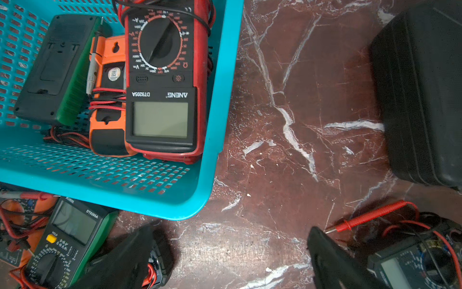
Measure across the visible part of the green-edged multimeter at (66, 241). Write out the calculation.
Actual size ≈ 8.3 cm
Edge pixels: (44, 231), (93, 255)
Apparent size = √((93 - 44)² + (255 - 231)²) = 55 px
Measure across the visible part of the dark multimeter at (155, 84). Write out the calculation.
Actual size ≈ 8.4 cm
Edge pixels: (127, 84), (206, 84)
Apparent size = 206 - 127 = 79 px
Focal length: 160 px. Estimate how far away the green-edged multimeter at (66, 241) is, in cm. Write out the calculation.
Distance = focal length · actual size / apparent size = 160 · 8.3 / 55 = 24.1 cm
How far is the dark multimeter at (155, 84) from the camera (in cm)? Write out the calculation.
Distance = focal length · actual size / apparent size = 160 · 8.4 / 79 = 17.0 cm
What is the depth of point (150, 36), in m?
0.164
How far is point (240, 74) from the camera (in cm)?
25.6
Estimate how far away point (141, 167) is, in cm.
21.8
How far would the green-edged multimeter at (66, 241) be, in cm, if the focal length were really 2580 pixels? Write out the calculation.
Distance = focal length · actual size / apparent size = 2580 · 8.3 / 55 = 389.3 cm
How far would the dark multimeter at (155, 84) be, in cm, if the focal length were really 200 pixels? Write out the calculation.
Distance = focal length · actual size / apparent size = 200 · 8.4 / 79 = 21.3 cm
